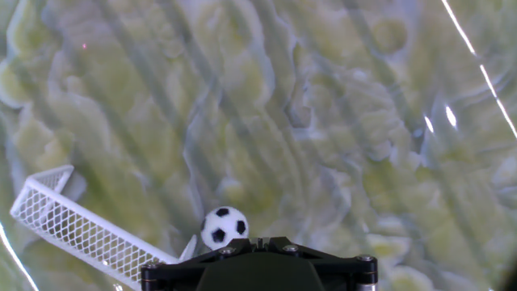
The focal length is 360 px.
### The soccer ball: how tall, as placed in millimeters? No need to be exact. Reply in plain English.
It stands 28 millimetres high.

